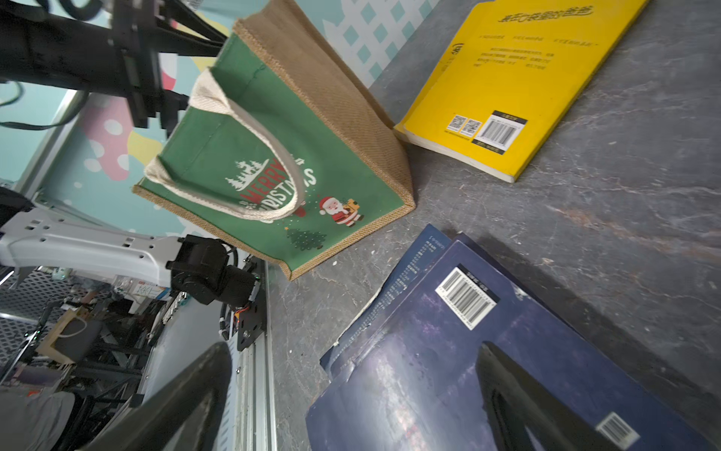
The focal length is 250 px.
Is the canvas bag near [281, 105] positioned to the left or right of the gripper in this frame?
Left.

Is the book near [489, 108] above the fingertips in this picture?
Yes.

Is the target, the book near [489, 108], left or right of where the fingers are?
Right.

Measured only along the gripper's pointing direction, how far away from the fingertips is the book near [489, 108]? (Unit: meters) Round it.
About 0.22 m along the axis.

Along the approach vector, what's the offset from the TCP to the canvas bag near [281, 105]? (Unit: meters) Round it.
I'd say 0.19 m.

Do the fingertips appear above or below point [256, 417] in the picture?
In the picture, the fingertips are above point [256, 417].

